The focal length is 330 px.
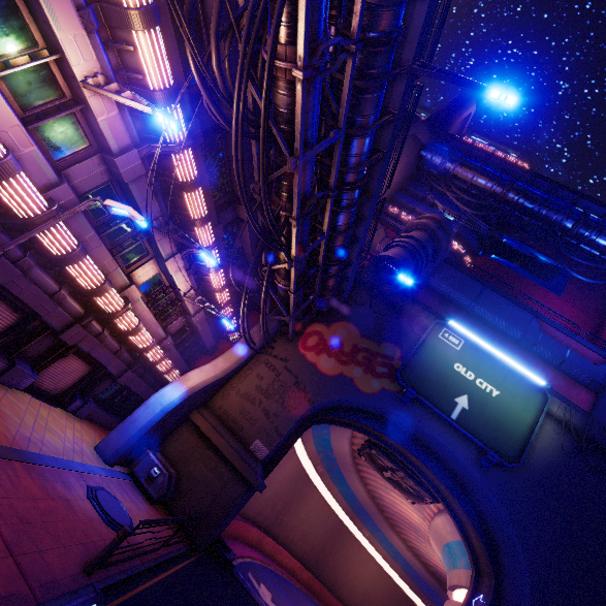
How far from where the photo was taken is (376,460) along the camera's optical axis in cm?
2714

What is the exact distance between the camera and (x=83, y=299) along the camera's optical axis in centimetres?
1212

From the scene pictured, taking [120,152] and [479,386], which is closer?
[120,152]

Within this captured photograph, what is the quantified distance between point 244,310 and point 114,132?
8.27 m

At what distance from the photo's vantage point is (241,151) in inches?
352

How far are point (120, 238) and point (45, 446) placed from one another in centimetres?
743

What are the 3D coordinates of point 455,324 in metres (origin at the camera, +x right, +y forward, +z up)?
(9.80, 21.43, -1.36)

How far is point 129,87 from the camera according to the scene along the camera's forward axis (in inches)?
366

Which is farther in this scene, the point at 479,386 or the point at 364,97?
the point at 479,386

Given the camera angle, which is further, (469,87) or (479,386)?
(479,386)

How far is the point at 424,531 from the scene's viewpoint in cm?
3412

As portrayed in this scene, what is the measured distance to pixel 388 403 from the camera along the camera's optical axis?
19.8 m

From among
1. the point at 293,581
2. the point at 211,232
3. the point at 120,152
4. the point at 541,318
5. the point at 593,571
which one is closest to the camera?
the point at 120,152

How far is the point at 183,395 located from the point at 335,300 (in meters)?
10.5

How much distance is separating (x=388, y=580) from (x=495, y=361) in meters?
41.2

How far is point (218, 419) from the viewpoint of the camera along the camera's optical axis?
18.9 m

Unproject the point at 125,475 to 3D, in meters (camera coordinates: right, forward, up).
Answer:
(-8.02, 15.00, -7.75)

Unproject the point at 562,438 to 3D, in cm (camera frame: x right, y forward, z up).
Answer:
(1441, 1882, -750)

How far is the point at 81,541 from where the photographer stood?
8313mm

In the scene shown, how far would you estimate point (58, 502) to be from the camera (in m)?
8.80

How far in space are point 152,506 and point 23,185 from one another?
1382 centimetres

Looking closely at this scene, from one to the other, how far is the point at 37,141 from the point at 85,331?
23.3 ft

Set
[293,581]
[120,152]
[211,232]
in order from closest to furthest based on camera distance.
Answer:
[120,152], [211,232], [293,581]
